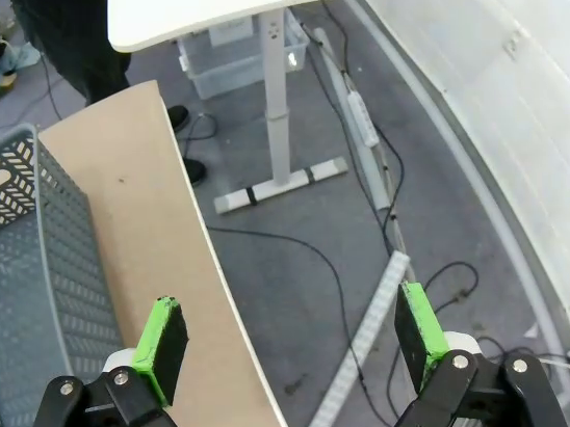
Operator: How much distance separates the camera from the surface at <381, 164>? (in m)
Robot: 1.41
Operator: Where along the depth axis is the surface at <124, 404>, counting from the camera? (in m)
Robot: 0.08
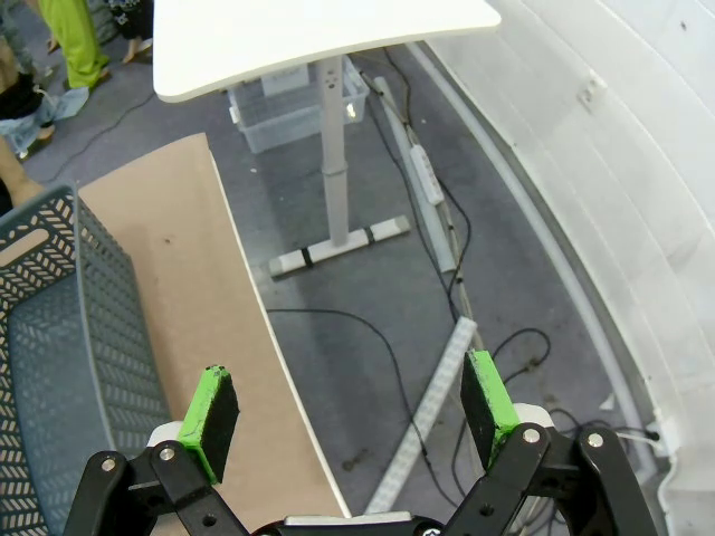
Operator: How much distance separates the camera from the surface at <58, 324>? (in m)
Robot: 0.36
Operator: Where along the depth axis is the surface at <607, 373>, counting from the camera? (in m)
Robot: 1.20
